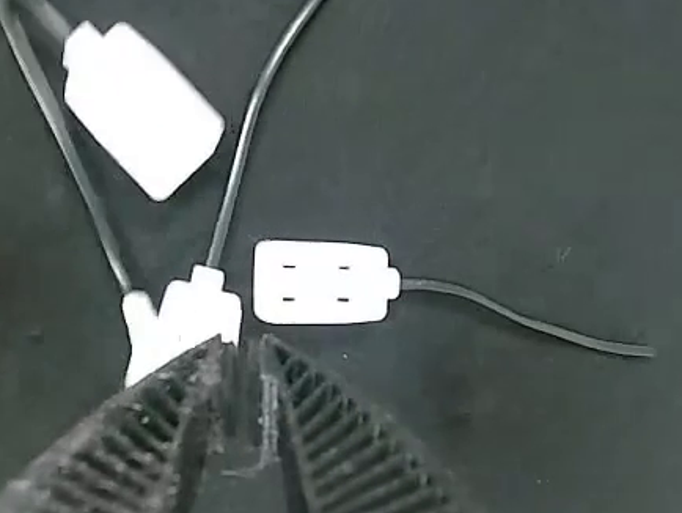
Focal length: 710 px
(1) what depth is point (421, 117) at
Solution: 0.297 meters, roughly.
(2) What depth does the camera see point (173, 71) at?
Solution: Around 0.256 meters.
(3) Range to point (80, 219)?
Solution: Its depth is about 0.254 meters.
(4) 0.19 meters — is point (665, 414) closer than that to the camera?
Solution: No.
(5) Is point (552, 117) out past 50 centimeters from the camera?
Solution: No.
